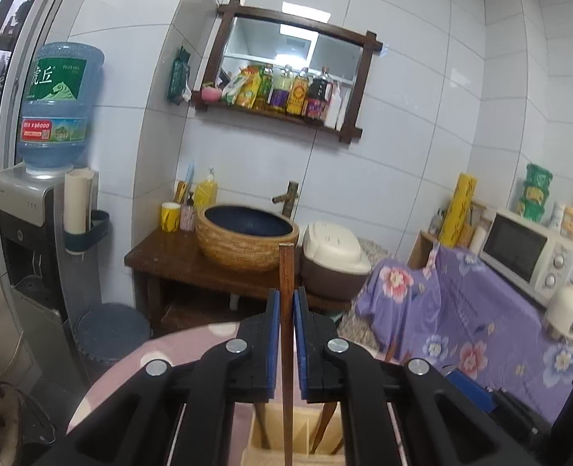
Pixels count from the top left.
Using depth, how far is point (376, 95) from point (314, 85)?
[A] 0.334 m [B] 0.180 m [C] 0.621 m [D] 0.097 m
[A] 0.334 m
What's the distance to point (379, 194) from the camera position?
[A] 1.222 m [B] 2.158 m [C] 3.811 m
[A] 1.222 m
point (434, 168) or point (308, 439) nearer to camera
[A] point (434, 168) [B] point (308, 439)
[B] point (308, 439)
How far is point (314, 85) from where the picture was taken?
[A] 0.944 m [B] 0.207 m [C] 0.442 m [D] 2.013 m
[A] 0.944 m
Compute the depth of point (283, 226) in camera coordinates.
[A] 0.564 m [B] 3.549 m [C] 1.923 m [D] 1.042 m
[D] 1.042 m
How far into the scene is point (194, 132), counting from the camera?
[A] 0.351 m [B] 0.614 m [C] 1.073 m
[C] 1.073 m
